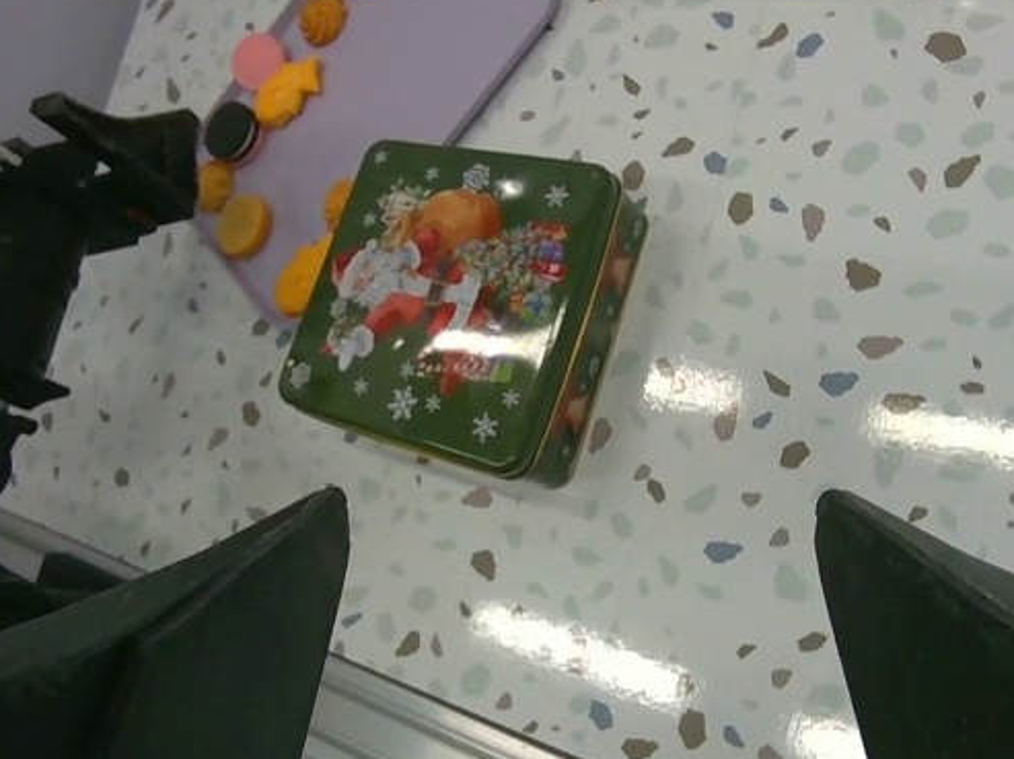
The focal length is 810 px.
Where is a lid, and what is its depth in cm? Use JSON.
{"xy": [437, 338], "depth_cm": 43.0}
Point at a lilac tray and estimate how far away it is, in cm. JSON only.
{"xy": [432, 40], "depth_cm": 56.2}
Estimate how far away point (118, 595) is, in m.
0.095
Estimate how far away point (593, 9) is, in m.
0.510
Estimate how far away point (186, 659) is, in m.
0.090
